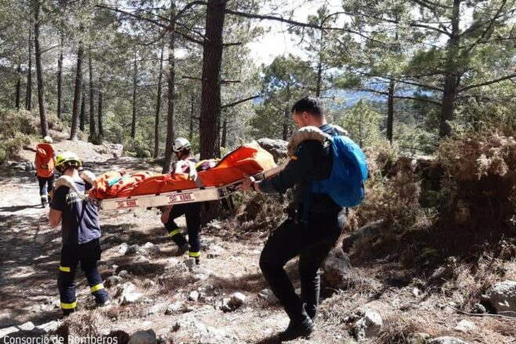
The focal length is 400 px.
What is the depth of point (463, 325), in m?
3.32
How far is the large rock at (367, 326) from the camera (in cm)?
351.0
